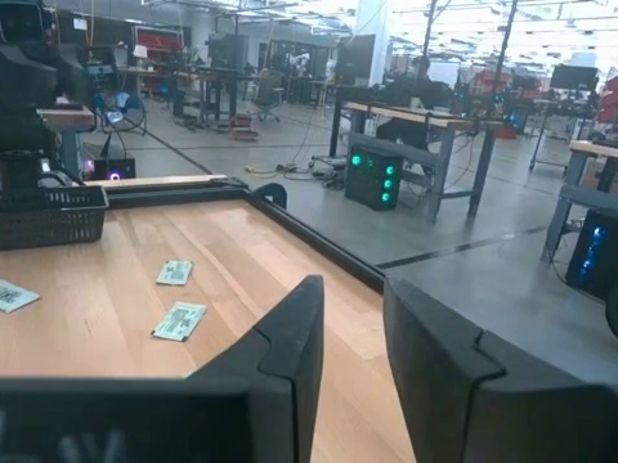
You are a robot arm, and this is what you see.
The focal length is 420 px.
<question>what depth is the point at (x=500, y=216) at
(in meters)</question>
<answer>~3.625 m</answer>
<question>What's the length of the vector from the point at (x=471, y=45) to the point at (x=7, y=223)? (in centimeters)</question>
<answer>~423.0 cm</answer>
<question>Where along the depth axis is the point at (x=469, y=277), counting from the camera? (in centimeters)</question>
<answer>~251.3 cm</answer>
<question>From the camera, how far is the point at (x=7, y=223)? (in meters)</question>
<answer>~0.508 m</answer>
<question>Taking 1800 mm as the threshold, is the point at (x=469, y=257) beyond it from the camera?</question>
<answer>yes</answer>
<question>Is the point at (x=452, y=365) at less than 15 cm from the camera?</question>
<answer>yes</answer>
